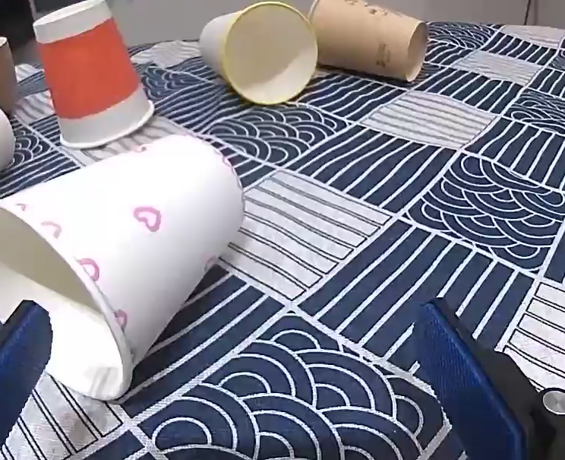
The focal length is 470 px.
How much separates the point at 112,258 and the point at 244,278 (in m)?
0.078

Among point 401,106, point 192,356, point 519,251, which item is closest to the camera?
point 192,356

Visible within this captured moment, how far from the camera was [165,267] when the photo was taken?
14.2 centimetres

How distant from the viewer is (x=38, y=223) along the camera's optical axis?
0.115 meters

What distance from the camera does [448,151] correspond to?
26.3cm

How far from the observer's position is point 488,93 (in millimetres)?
336

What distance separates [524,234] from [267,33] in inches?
8.67

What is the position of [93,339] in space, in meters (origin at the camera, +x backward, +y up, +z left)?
(-0.163, -0.043, 0.070)

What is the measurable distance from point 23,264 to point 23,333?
74mm

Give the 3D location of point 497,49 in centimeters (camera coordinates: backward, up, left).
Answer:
(-43.0, 18.1, -23.3)

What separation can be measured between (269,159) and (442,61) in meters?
0.232

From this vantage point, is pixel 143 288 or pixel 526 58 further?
pixel 526 58

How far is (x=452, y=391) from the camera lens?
99 millimetres

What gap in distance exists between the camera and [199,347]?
0.167m

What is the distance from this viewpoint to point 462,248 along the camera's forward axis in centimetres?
19.9

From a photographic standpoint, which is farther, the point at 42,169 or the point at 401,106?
the point at 401,106

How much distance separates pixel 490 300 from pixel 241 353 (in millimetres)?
99

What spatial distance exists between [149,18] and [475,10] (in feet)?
2.527

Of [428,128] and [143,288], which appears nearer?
[143,288]

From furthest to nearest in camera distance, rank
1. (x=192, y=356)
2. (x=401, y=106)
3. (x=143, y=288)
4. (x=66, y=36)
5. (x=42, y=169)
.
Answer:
(x=401, y=106) > (x=42, y=169) > (x=66, y=36) > (x=192, y=356) > (x=143, y=288)

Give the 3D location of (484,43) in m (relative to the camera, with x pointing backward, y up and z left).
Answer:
(-0.443, 0.192, -0.224)

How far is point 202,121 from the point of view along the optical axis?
0.322 m

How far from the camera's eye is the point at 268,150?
0.921ft
